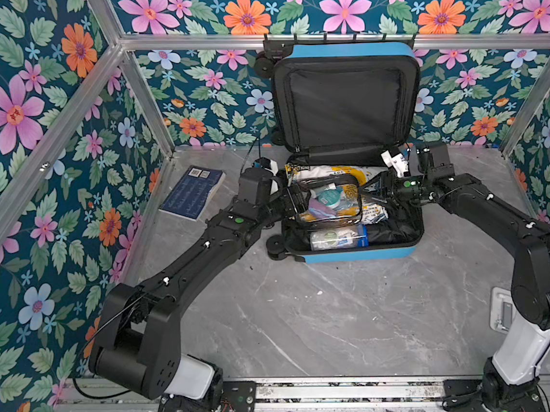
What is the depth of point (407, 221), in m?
0.977
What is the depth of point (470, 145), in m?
1.253
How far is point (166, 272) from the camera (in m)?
0.495
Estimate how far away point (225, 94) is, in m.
1.091
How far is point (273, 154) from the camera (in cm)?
121.1
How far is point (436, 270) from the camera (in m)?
0.951
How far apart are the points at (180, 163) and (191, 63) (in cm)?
35.5
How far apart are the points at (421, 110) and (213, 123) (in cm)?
68.6
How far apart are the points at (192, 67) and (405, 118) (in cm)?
62.7
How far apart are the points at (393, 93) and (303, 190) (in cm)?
36.6
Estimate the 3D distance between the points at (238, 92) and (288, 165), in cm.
29.3
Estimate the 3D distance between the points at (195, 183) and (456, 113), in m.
0.871
